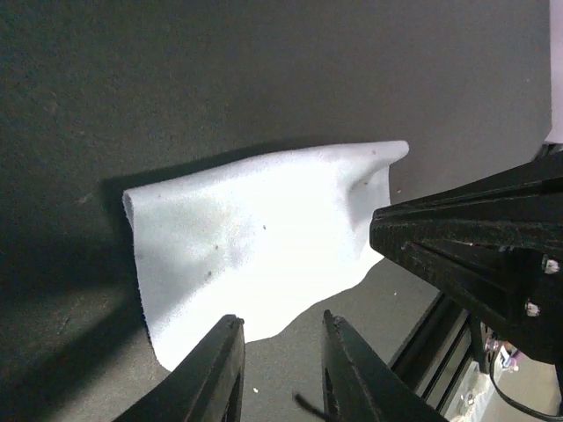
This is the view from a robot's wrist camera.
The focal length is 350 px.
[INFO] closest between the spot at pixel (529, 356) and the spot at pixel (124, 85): spot at pixel (124, 85)
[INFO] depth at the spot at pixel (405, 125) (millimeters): 202
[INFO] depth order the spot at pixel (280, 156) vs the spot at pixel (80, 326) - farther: spot at pixel (280, 156)
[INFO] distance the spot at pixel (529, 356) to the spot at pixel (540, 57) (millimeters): 431
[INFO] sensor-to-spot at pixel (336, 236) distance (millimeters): 159
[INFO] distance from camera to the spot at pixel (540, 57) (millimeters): 410
